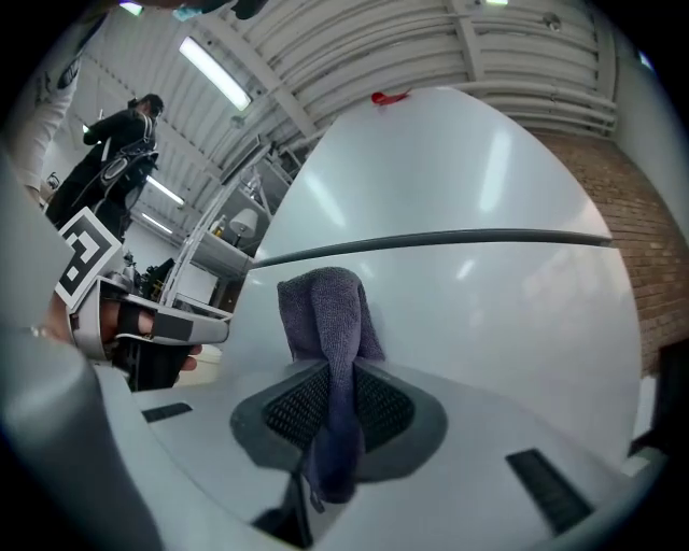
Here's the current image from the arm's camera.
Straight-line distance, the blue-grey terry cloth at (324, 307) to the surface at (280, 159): 2.46m.
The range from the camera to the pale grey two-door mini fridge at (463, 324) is 0.10m.
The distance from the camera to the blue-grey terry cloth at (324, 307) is 0.11m.
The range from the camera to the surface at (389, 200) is 0.18m.
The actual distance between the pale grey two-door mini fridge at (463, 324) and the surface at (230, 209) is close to 1.61m.
